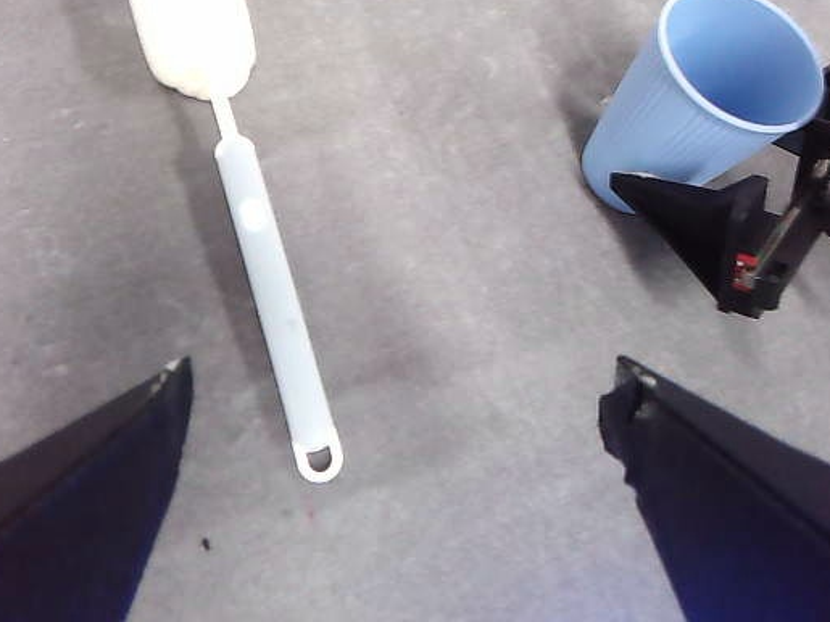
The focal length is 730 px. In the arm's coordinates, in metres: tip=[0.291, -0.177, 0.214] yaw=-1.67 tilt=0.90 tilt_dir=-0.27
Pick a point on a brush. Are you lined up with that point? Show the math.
Brush: pixel (261, 284)
Going straight down, the gripper lands at: (302, 538)
Error right in the picture: about -0.027 m
Error up in the picture: about 0.103 m
Picture right, in the arm's axes = (cos(yaw), sin(yaw)) = (cos(-1.67), sin(-1.67)) = (-0.099, -0.995)
Picture up, in the arm's axes = (-sin(yaw), cos(yaw)) = (0.995, -0.099)
Move = error right * picture right + error up * picture up = -0.027 * (-0.099, -0.995) + 0.103 * (0.995, -0.099) = (0.105, 0.017) m
New position = tip + move = (0.291, -0.177) + (0.105, 0.017) = (0.396, -0.160) m
Length of the move = sqrt(0.105^2 + 0.017^2) = 0.106 m
Lined up (within 0.02 m)? 0.106 >= 0.02, so no
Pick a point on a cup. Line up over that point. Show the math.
Cup: pixel (711, 74)
Going straight down, the gripper lands at: (302, 538)
Error right in the picture: about 0.193 m
Error up in the picture: about 0.222 m
Picture right, in the arm's axes = (cos(yaw), sin(yaw)) = (cos(-1.67), sin(-1.67)) = (-0.099, -0.995)
Picture up, in the arm's axes = (-sin(yaw), cos(yaw)) = (0.995, -0.099)
Move = error right * picture right + error up * picture up = 0.193 * (-0.099, -0.995) + 0.222 * (0.995, -0.099) = (0.202, -0.214) m
New position = tip + move = (0.291, -0.177) + (0.202, -0.214) = (0.493, -0.391) m
Length of the move = sqrt(0.202^2 + (-0.214)^2) = 0.294 m
Already lined up (within 0.02 m)? 0.294 >= 0.02, so no
